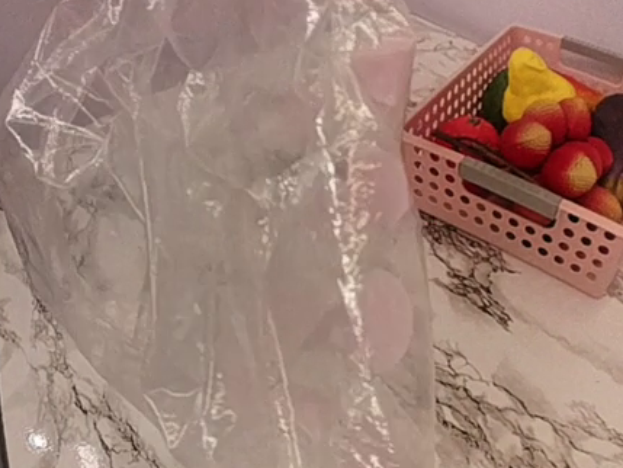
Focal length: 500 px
Tell me how much more distant pixel <507, 305> is than pixel <577, 457>. (Unit: cm) Number only.
9.0
How far off is pixel <131, 439> from whoever took this picture, in cm? Number only.
31.4
Tell me the distance between the camera and pixel <578, 419>. (Unit: cm) Number only.
29.2
Relative to the camera, is pixel <607, 121> farther off than pixel <79, 380>? Answer yes or no.
Yes
How far is pixel <578, 419> to pixel <131, 439>, in cm? Number only.
31.1
What's the range from the camera to pixel <546, 170>, in cm? Number only.
32.9
